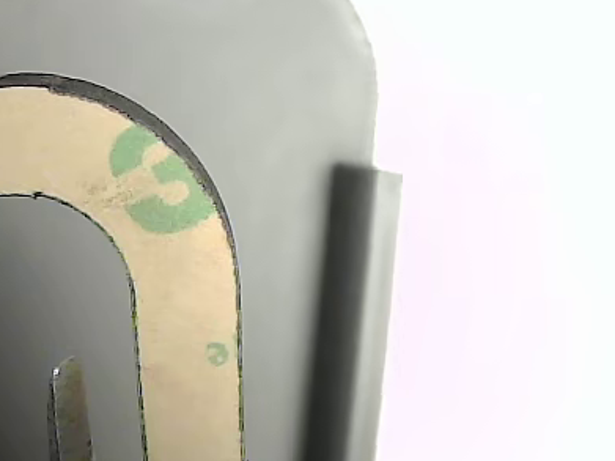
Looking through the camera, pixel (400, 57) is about 280 millimeters away.
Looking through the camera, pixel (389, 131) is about 281 millimeters away.
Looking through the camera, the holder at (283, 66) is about 220 millimeters away.
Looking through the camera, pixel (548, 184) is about 293 millimeters away.
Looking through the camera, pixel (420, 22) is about 280 millimeters away.
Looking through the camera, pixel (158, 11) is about 213 millimeters away.
